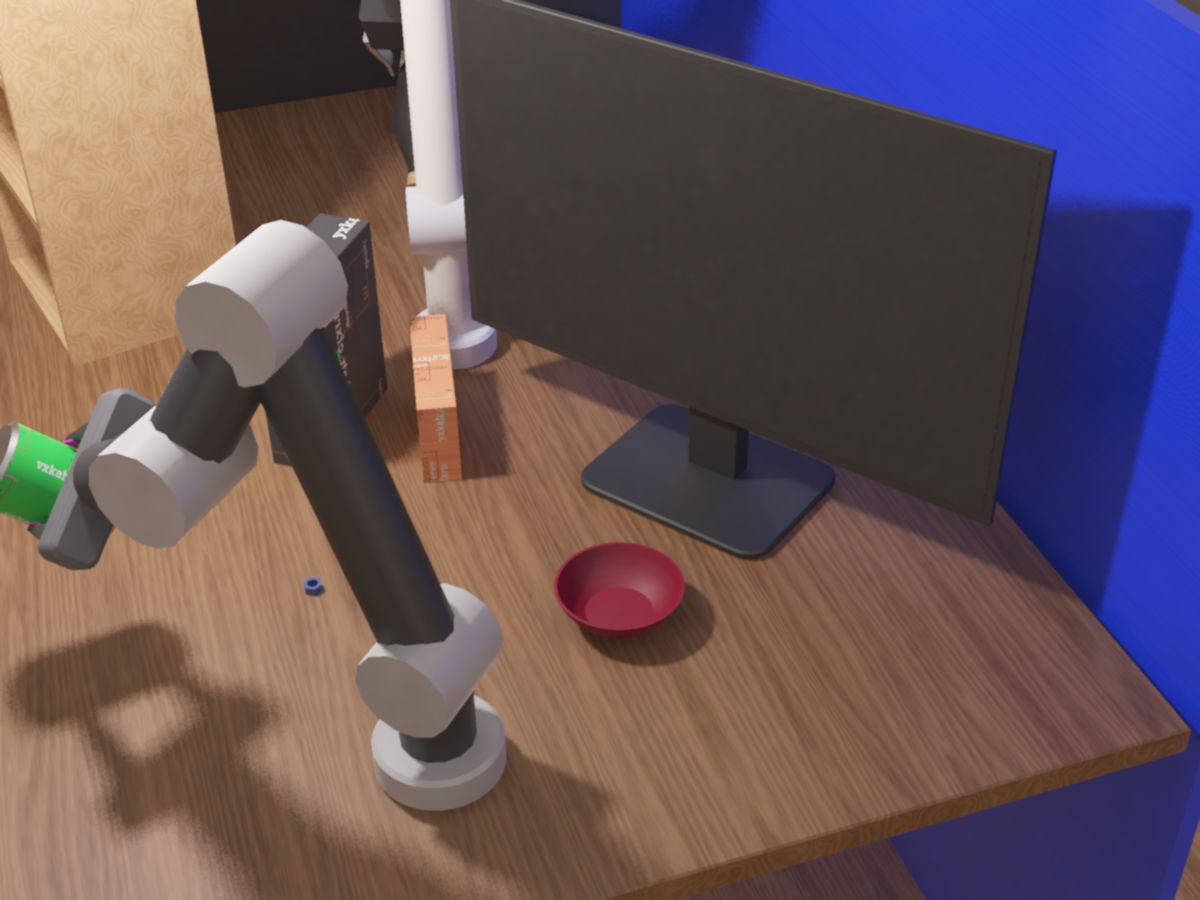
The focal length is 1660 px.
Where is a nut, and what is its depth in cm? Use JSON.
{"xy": [314, 583], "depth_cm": 156.3}
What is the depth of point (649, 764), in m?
1.384
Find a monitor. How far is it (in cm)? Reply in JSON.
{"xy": [747, 268], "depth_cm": 150.5}
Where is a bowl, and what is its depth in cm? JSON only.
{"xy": [619, 588], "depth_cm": 155.2}
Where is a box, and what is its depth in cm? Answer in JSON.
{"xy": [435, 399], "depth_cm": 164.5}
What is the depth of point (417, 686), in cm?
126.6
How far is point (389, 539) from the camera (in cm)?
123.3
